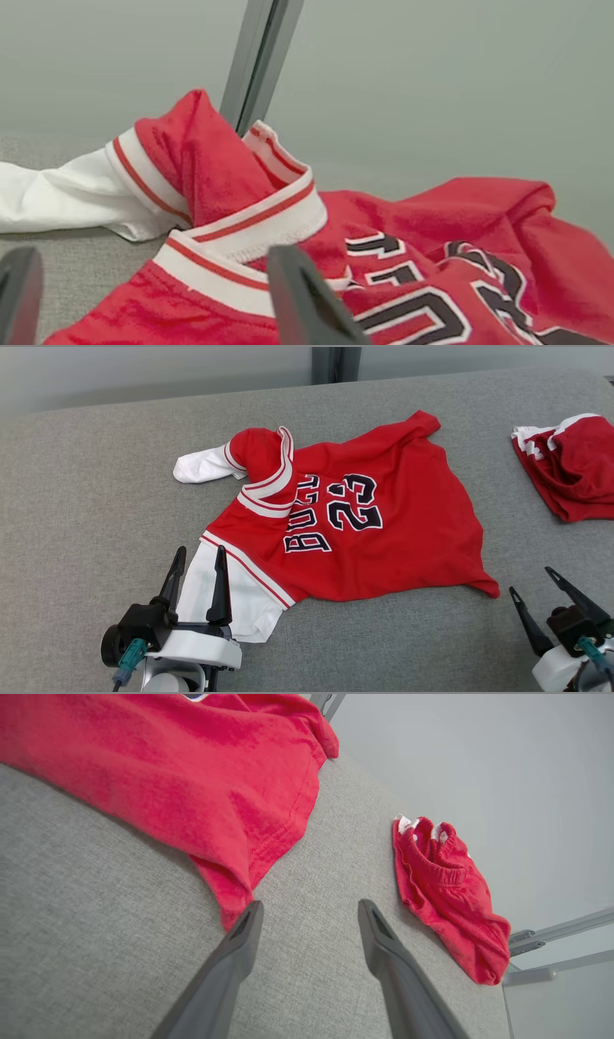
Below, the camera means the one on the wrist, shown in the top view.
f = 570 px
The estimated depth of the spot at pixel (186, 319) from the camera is 212 mm.
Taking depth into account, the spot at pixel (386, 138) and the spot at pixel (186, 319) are 653 mm apart.
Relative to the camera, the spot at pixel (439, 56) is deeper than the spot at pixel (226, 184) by 553 mm.
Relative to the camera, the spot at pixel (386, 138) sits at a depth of 839 mm.
